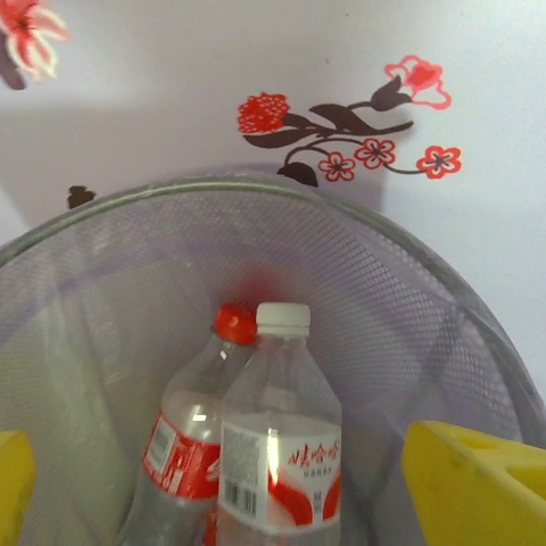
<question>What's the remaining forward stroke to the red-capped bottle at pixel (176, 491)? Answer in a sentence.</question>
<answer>In the gripper's forward direction, the gap from the tips to the red-capped bottle at pixel (176, 491) measures 13.5 cm.</answer>
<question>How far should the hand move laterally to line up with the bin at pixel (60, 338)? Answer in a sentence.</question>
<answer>The sideways correction needed to align the end effector with the bin at pixel (60, 338) is 9.2 cm left.</answer>
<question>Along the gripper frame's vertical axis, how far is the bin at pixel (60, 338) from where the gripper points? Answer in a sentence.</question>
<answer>The TCP, moving up or down in the gripper frame to center on the bin at pixel (60, 338), needs to go 7.6 cm down.</answer>
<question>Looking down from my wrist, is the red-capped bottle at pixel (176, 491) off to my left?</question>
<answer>Yes.</answer>
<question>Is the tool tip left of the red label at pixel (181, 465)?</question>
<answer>No.</answer>
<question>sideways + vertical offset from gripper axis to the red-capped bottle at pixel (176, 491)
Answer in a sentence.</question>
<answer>In the gripper frame, pointing the fingers straight at the red-capped bottle at pixel (176, 491) calls for a shift of 2.3 cm left and 18.1 cm down.</answer>
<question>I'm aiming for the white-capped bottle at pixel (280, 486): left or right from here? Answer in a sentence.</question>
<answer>Aligning the TCP with the white-capped bottle at pixel (280, 486) requires a shift to the right.</answer>
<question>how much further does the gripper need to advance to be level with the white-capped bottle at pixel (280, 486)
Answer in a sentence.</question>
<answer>For the fingertips to be even with the white-capped bottle at pixel (280, 486), the arm must advance 9.2 cm.</answer>
